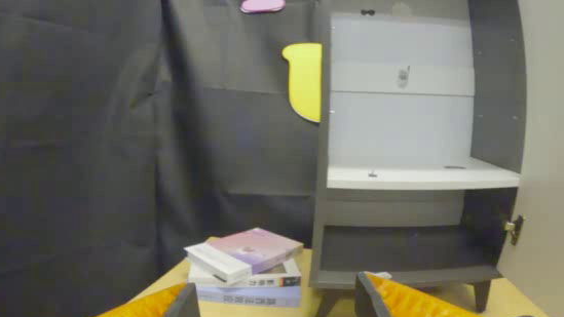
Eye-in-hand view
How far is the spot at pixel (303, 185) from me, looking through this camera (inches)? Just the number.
42.3
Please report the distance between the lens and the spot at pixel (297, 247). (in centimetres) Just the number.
77.5
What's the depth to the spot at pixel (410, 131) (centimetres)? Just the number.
74.0
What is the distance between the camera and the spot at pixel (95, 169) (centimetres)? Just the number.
92.0
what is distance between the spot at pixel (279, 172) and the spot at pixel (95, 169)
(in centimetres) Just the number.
60.3
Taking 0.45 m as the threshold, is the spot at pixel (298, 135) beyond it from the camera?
yes
